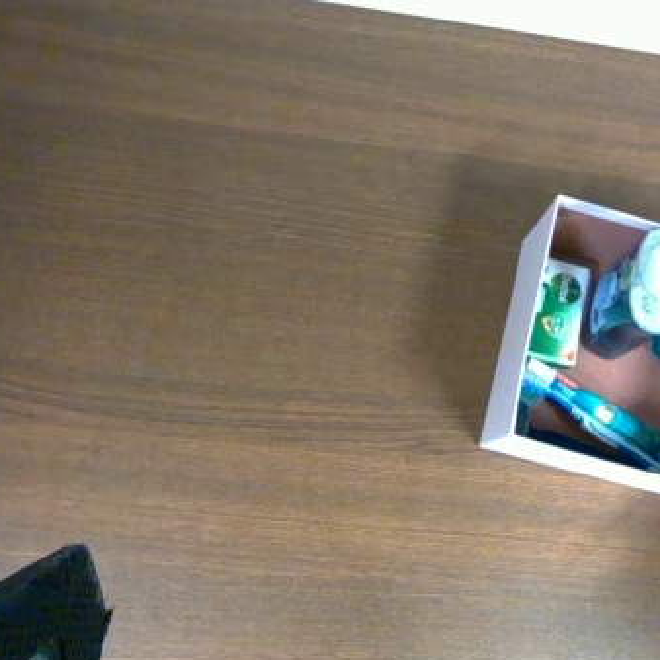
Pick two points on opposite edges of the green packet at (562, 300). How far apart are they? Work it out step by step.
True size ≈ 8.8 cm
Endpoints: (550, 363), (569, 265)
Size in pixels = sqrt((569 - 550)^2 + (363 - 265)^2) = 100 px
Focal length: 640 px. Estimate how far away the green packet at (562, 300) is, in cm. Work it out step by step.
Distance from the camera = focal length * true size / size in pixels = 640 * 8.8 / 100 = 56.3 cm
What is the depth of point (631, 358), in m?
0.56
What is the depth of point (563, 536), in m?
0.52
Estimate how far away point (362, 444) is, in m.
0.52
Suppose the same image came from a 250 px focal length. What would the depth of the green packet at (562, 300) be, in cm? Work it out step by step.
Distance from the camera = focal length * true size / size in pixels = 250 * 8.8 / 100 = 22.0 cm
